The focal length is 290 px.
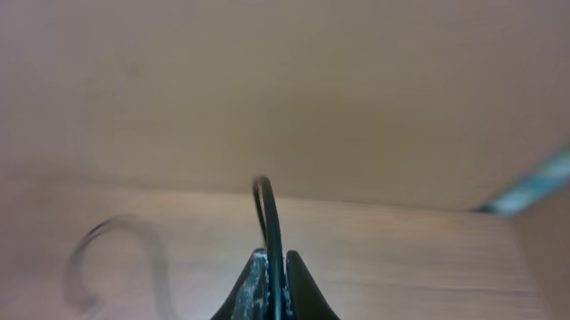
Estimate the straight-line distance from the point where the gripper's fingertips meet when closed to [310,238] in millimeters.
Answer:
510

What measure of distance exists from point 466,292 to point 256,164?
0.464 metres

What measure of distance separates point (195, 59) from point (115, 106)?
0.179 meters

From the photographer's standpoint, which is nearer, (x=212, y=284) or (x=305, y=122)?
(x=305, y=122)

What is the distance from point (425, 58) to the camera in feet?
1.209

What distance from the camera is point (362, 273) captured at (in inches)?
21.56

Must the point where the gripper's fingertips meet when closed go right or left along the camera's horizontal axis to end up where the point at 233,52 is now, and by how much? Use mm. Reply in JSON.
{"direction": "left", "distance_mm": 64}

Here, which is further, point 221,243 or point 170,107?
point 221,243

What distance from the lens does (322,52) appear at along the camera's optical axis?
371 mm

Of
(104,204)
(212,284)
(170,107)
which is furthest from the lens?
(104,204)

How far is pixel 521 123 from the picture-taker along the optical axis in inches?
17.35

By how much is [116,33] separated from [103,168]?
13.26 inches

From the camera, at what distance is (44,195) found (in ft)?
2.004

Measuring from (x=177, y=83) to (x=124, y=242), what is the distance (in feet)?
1.119

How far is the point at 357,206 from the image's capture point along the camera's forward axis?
638 mm

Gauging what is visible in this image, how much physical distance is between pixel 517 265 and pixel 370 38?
0.559 metres

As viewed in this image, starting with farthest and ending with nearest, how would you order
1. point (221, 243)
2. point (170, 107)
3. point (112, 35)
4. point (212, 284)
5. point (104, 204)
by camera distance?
point (104, 204)
point (221, 243)
point (212, 284)
point (170, 107)
point (112, 35)

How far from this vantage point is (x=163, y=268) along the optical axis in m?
0.532

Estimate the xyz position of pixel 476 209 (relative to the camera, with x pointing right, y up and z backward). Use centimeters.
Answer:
(43.3, -11.4, -64.1)

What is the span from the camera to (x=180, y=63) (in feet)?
1.307

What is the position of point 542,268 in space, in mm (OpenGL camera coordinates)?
(497, -212, -548)

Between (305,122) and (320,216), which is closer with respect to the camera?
(305,122)

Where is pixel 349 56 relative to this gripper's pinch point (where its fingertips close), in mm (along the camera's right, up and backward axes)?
(87, 167, -279)

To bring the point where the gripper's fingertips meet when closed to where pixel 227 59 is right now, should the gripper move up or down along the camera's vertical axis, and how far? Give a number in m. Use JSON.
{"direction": "up", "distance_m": 0.169}

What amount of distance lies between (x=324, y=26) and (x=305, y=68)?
63 millimetres

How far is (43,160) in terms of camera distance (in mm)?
591

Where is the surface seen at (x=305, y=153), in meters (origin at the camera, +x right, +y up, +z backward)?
(0.043, 0.009, -0.529)
